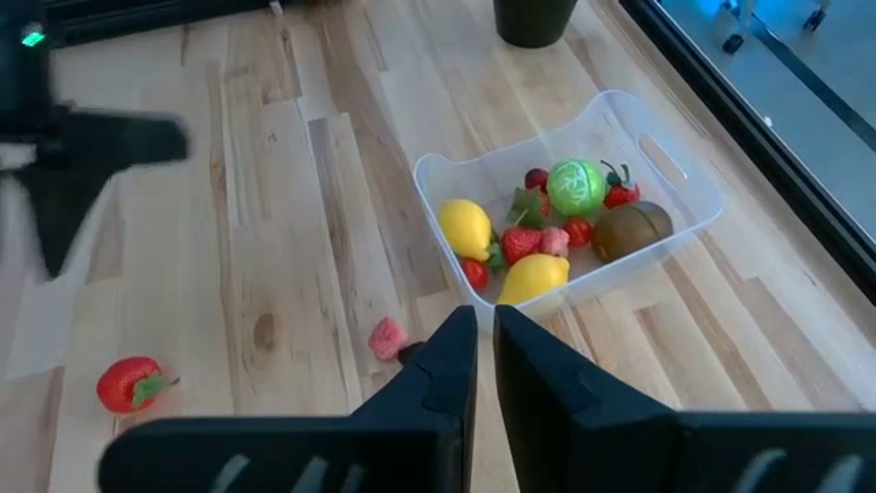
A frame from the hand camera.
- Ignoring the half of the frame that the green round produce at (576,180) is missing from, which half remains to look at, left or right?
= right
- If the arm slides the strawberry at (132,382) to the right in the image, does that move it away from or toward the green round produce at (576,180)?
= toward
- Working up from the photo's lower edge, would the green round produce at (576,180) be met sooner than the strawberry at (132,382)?
= no
- With a dark bar growing down from the image's top, would the strawberry at (132,382) stay uncovered longer than the green round produce at (576,180)?
= yes
